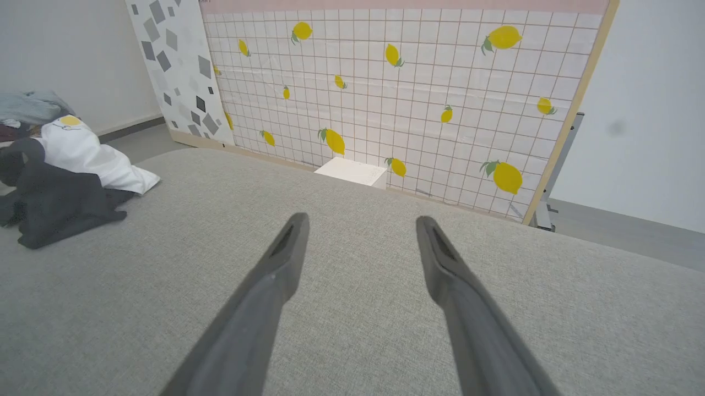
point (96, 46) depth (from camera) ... 1466 mm.
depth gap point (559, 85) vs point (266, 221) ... 290 mm.
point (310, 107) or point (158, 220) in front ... Point (158, 220).
